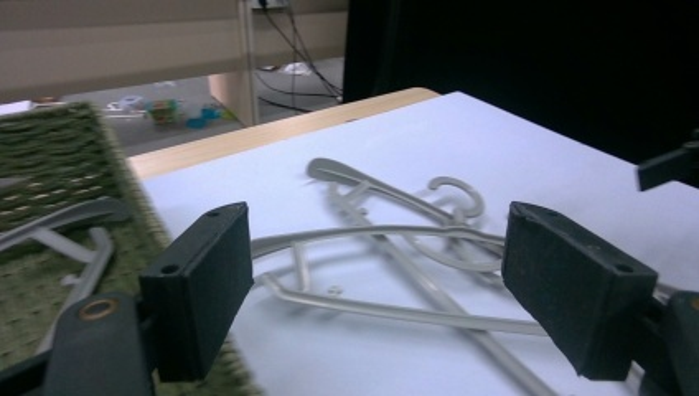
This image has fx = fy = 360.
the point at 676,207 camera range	17.2 in
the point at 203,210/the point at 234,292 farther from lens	The point at 203,210
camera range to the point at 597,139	35.4 in
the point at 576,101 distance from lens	35.7 in
